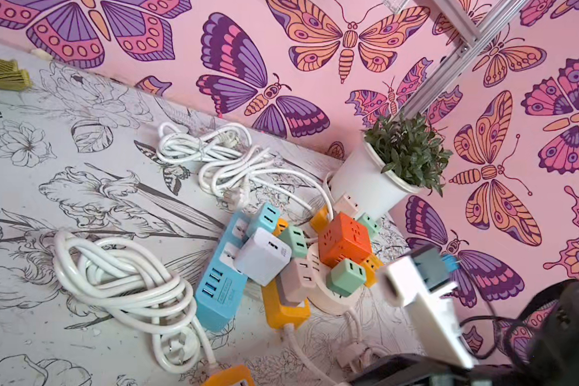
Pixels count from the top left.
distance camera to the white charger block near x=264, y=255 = 39 centimeters
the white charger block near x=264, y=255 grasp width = 5 centimeters
